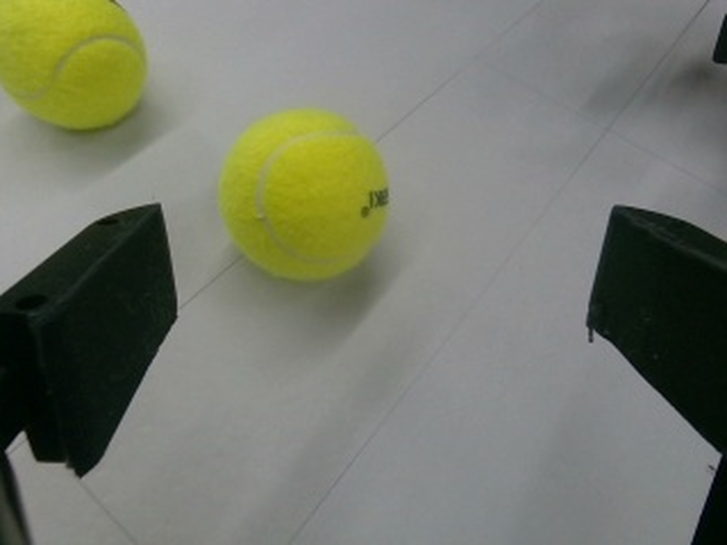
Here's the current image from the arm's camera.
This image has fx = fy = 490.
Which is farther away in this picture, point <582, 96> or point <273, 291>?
Of point <582, 96> and point <273, 291>, the more distant from the viewpoint is point <582, 96>.
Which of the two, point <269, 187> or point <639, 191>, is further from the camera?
Of point <269, 187> and point <639, 191>, the more remote from the camera is point <639, 191>.
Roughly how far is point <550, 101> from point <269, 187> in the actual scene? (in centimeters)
The segment joining point <550, 101> and point <269, 187> has a length of 21.2 centimeters.
